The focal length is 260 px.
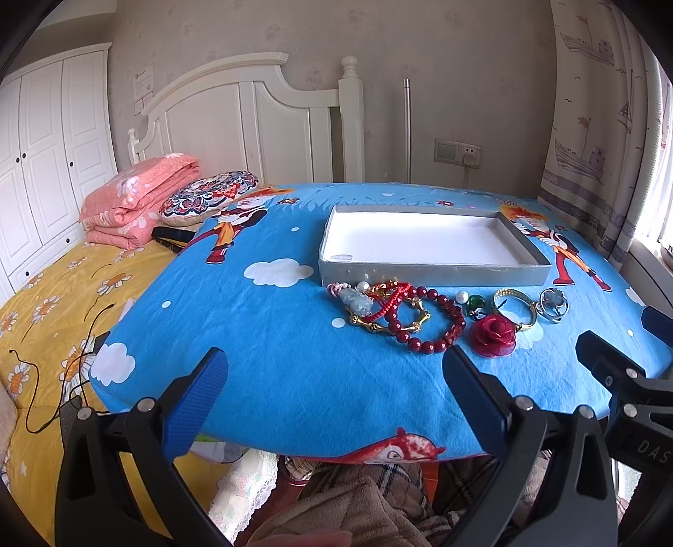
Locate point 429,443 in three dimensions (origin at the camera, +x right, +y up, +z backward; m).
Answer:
(0.064, -0.114, -0.142)

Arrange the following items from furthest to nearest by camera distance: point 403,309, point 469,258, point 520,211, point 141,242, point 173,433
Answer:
point 141,242 > point 520,211 > point 469,258 > point 403,309 > point 173,433

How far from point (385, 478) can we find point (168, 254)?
884mm

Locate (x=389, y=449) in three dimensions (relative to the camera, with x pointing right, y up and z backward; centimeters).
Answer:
(3.6, -11.7, -14.5)

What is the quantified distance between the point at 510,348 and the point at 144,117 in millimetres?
2006

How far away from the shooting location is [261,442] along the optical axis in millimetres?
153

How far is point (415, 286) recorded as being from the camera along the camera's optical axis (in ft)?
0.923

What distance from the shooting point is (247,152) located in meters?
1.020

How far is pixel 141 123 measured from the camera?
3.710ft

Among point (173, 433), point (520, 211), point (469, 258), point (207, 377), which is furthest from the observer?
point (520, 211)

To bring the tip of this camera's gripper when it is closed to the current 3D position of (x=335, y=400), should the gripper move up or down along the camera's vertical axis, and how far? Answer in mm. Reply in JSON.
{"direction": "down", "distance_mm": 58}

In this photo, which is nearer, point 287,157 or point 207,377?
point 207,377

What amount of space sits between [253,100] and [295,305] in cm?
102.4

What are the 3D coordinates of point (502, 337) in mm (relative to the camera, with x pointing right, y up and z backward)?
(145, -52, -188)

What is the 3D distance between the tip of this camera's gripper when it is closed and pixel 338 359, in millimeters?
88

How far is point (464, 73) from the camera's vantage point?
0.621 meters

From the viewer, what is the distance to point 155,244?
0.838 meters

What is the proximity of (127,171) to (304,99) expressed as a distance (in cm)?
100.4

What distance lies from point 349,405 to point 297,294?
14.2 centimetres

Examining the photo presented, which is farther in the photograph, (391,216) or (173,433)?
(391,216)

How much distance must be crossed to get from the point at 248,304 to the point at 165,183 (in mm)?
1055

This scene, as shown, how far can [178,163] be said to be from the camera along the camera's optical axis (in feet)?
3.272

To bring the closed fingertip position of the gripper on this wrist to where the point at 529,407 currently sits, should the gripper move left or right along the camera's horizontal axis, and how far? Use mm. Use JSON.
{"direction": "right", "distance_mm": 62}

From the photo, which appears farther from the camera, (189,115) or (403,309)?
(189,115)

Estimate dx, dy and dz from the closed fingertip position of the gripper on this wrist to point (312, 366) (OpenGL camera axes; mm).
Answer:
(-19, -39, -76)

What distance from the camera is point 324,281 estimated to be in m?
0.286

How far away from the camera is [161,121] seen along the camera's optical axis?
1.042 m
